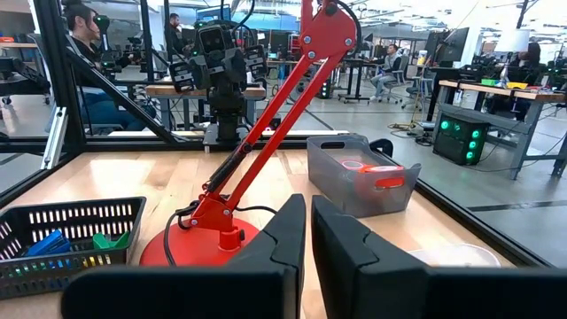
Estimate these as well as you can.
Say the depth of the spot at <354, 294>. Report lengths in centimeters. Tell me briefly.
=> 6.2 centimeters.
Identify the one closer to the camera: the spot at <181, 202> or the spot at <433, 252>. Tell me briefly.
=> The spot at <433, 252>, I think.
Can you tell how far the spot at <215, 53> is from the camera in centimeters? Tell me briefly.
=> It's about 56.0 centimeters away.
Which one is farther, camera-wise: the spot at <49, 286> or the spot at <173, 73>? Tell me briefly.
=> The spot at <173, 73>, by depth.
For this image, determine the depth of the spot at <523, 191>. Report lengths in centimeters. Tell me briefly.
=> Somewhere near 247.6 centimeters.
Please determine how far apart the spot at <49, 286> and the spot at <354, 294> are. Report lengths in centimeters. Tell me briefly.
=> 35.9 centimeters or so.
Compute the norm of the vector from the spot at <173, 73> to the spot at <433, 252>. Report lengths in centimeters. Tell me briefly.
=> About 53.1 centimeters apart.
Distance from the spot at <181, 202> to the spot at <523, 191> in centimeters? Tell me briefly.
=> ~302.2 centimeters
